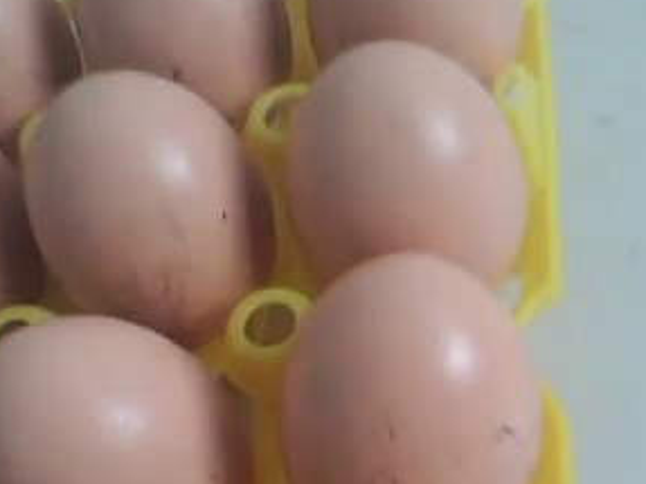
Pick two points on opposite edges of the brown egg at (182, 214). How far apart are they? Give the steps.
Actual size ≈ 4.4 cm
Endpoints: (25, 161), (272, 245)
Size in the image = √((272 − 25)² + (245 − 161)²) = 261 px
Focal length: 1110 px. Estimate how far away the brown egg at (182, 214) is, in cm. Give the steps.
Depth = focal length × actual size ÷ size in the image = 1110 × 4.4 ÷ 261 = 18.7 cm
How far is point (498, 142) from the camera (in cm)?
18.0
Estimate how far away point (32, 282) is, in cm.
21.1
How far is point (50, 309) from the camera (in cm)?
20.9
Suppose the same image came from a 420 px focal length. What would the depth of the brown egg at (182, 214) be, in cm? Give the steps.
Depth = focal length × actual size ÷ size in the image = 420 × 4.4 ÷ 261 = 7.1 cm
